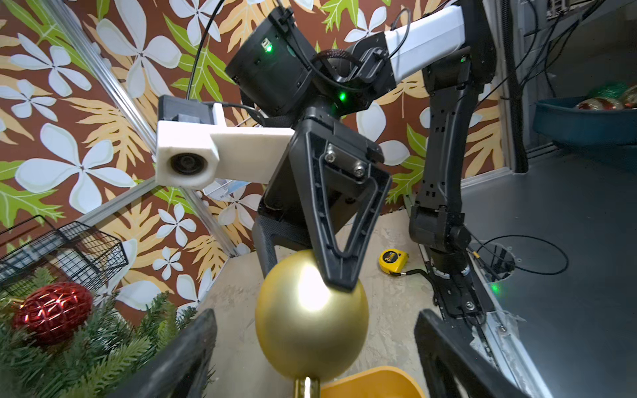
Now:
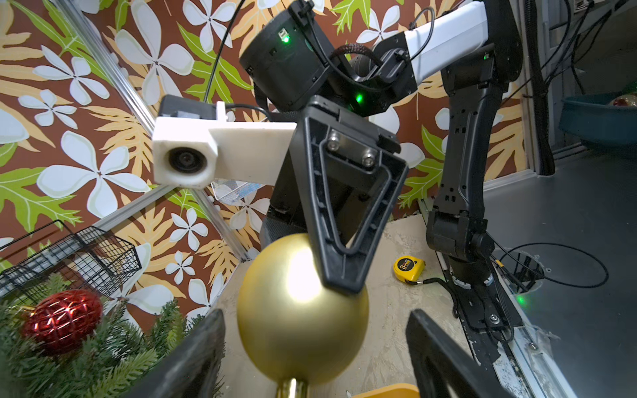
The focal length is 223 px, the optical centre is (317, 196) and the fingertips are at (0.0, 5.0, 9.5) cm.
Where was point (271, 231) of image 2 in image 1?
[264, 228]
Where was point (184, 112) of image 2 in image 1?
[184, 115]
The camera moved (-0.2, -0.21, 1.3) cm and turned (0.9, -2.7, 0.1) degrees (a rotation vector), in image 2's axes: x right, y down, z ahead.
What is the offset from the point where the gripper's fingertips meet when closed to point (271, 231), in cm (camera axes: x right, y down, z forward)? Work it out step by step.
In image 1: (264, 228)
Lens distortion: small
With the camera's turn undone = (264, 228) rotated by (-0.9, 2.7, -0.1) degrees = (275, 231)
Parallax in x = 275 - 271 = 4 px, too small to triangulate
Estimated depth: about 15.3 cm
Right of the camera: about -3.1 cm
Down from the camera: about 2.2 cm
Offset = (right, down, depth) - fingertips = (-3.1, 2.2, 15.3) - (0.0, 5.0, 9.5) = (-3.1, -2.8, 5.8) cm
Between the fingers? no
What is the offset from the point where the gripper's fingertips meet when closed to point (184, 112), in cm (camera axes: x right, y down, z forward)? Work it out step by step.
In image 1: (184, 115)
Lens distortion: small, but non-square pixels can throw off triangulation
Estimated depth: about 12.7 cm
Right of the camera: about -7.5 cm
Down from the camera: about -4.5 cm
Offset = (right, down, depth) - fingertips = (-7.5, -4.5, 12.7) - (0.0, 5.0, 9.5) = (-7.5, -9.5, 3.2) cm
Between the fingers? no
